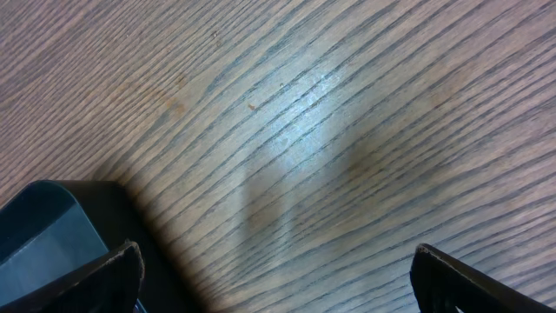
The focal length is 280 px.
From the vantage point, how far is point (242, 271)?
0.180m

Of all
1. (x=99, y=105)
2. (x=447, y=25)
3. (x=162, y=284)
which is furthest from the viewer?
(x=99, y=105)

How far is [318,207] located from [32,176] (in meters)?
0.214

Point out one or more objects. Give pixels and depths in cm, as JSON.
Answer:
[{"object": "glossy black tray", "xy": [43, 227], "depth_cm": 20.5}]

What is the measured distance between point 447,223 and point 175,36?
19.5 cm

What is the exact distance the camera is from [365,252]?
16.3 cm

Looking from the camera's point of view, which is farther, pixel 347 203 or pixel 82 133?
pixel 82 133

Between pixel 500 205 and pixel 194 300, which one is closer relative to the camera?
pixel 500 205

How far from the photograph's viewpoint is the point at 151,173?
0.619ft

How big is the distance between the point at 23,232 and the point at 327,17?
0.252 meters

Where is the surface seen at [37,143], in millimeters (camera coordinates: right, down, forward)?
(-177, -9, 207)

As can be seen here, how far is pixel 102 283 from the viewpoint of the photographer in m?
0.074

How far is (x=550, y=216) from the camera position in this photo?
14.2 cm

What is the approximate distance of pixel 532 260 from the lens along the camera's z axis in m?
0.145

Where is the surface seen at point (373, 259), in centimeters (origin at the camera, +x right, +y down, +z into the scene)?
(5.7, 6.0, 16.2)

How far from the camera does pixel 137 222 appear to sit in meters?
0.186

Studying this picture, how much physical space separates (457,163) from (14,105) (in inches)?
11.87

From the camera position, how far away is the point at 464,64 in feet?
0.477
